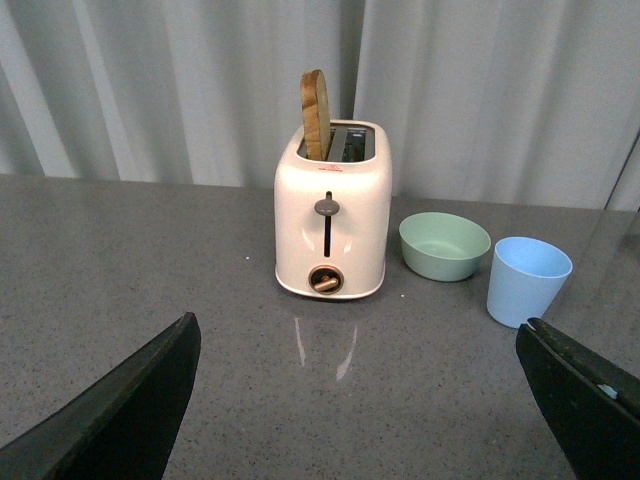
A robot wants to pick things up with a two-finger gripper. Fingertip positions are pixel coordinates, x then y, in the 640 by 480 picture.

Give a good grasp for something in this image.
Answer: [[483, 264], [570, 291]]

